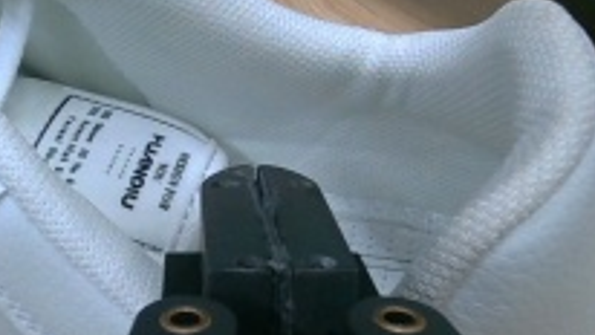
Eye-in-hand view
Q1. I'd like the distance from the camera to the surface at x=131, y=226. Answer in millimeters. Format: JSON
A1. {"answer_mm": 136}

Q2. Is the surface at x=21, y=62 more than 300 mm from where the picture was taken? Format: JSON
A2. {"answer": false}

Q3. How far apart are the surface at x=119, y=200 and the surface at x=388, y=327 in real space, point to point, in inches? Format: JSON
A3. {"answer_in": 3.2}

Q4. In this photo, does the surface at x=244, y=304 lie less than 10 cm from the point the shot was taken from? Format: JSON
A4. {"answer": true}

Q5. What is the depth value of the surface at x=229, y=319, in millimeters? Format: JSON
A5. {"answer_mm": 70}

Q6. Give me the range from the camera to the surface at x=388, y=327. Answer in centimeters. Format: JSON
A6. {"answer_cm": 7.1}

